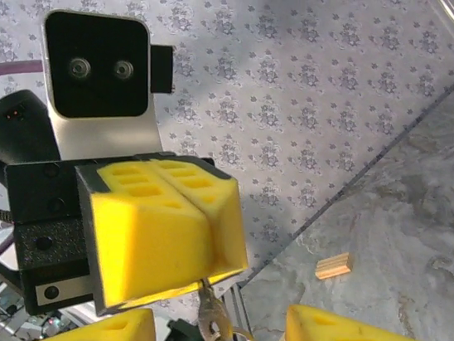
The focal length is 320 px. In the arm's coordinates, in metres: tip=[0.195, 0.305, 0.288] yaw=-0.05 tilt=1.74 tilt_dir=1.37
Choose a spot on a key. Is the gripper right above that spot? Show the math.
Key: at (210, 318)
Spot straight below the gripper: (220, 322)
Gap right in the picture ≈ -0.002 m
Gap up in the picture ≈ 0.001 m
Picture right, in the arm's axes = (cos(yaw), sin(yaw)) = (cos(-0.05), sin(-0.05)) = (0.999, -0.050)
Picture up, in the arm's axes = (-sin(yaw), cos(yaw)) = (0.050, 0.999)
Move = gap right × picture right + gap up × picture up = -0.002 × (0.999, -0.050) + 0.001 × (0.050, 0.999) = (-0.002, 0.001) m
New position = tip + move = (0.195, 0.305) + (-0.002, 0.001) = (0.193, 0.306) m
Length of the move = √((-0.002)² + 0.001²) = 0.002 m
Lined up (within 0.02 m)? 0.002 < 0.02, so yes
